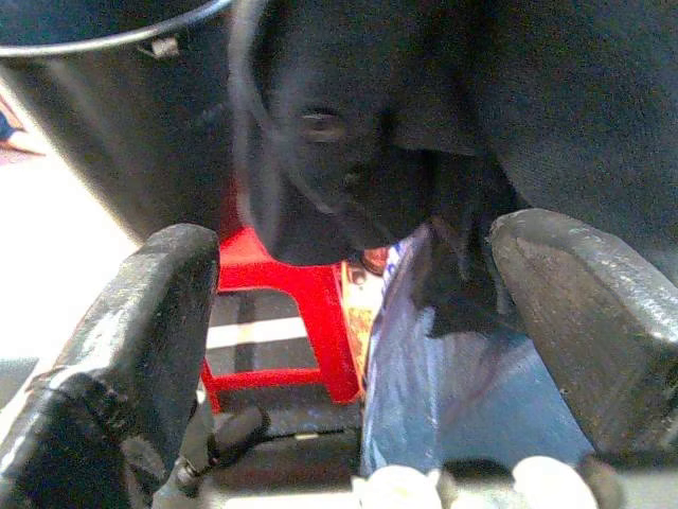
**Question:** Is it the spot at pixel (608, 310) or the spot at pixel (112, 156) that's farther from the camera? Return JSON.
**Answer:** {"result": "spot at pixel (112, 156)"}

**Question:** Compute the depth of the spot at pixel (199, 295) in camera coordinates. In millimeters, please. Return JSON.
**Answer:** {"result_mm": 81}

**Question:** In terms of distance to the camera, which is greater: the spot at pixel (121, 108) or the spot at pixel (301, 217)? Return JSON.
**Answer:** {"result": "spot at pixel (121, 108)"}

**Question:** Please determine how far apart the spot at pixel (230, 246) and the spot at pixel (199, 295) are. In millimeters, please. Return JSON.
**Answer:** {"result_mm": 455}

